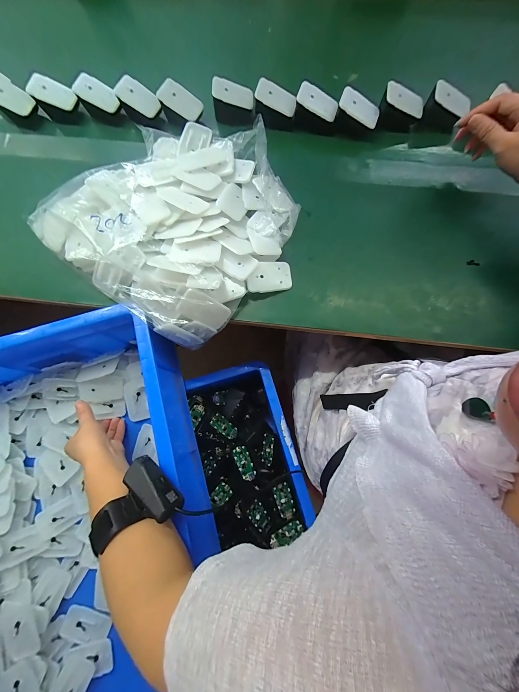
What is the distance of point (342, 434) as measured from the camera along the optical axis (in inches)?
14.13

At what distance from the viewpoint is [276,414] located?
0.456 metres

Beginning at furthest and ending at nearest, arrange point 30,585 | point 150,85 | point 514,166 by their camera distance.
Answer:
point 150,85, point 30,585, point 514,166

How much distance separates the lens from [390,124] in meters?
0.399

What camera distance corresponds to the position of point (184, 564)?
23.8 cm

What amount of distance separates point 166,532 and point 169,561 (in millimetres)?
31

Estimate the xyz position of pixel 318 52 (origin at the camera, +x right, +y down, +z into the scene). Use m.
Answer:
(0.138, -0.692, 0.575)

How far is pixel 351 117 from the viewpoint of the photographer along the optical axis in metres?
0.383

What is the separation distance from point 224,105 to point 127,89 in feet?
0.522

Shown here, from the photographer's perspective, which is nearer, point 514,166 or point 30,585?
point 514,166

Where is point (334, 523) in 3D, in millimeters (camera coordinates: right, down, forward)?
(57, 134, 185)

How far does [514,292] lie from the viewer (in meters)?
0.360

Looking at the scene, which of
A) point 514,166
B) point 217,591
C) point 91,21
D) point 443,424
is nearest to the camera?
point 217,591

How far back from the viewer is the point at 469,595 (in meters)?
0.104

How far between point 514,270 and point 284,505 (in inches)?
20.95

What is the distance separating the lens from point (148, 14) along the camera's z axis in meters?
0.555

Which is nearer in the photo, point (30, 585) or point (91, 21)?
point (30, 585)

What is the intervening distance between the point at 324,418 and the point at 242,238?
31.5 centimetres

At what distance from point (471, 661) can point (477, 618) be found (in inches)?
0.56

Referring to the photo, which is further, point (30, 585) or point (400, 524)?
point (30, 585)

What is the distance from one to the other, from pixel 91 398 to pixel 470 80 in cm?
101.3

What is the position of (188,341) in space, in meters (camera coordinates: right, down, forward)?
(-0.109, -0.008, 0.374)

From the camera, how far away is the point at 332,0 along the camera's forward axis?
459mm
